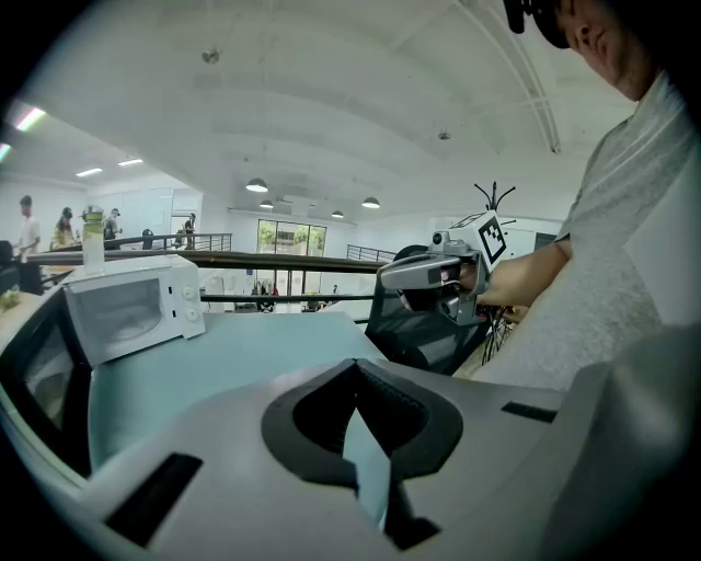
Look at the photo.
camera range gap the point at (441, 225) over the point at (357, 366) - 360 cm.
camera range gap the point at (409, 251) over the point at (472, 287) - 40 cm.
the point at (480, 276) distance to camera - 18 cm.
the point at (472, 287) → the point at (441, 225) length - 428 cm.
range to the point at (429, 231) - 395 cm.
